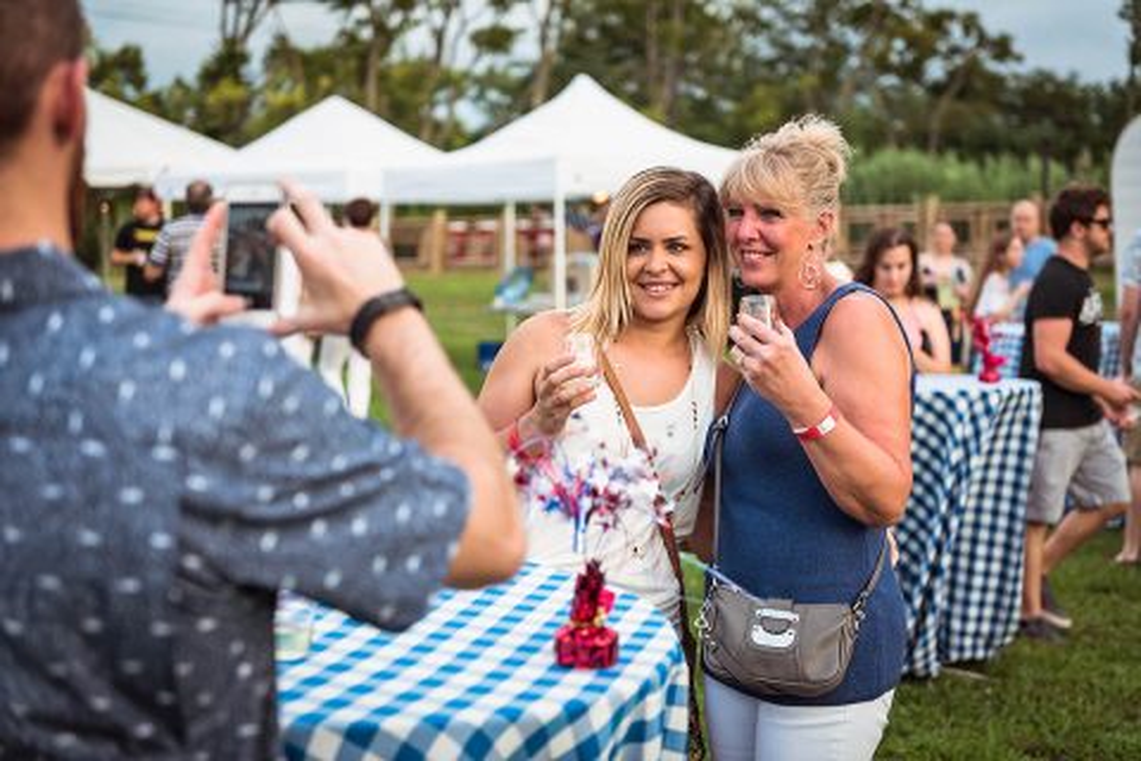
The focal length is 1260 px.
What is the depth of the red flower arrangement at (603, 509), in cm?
197.9
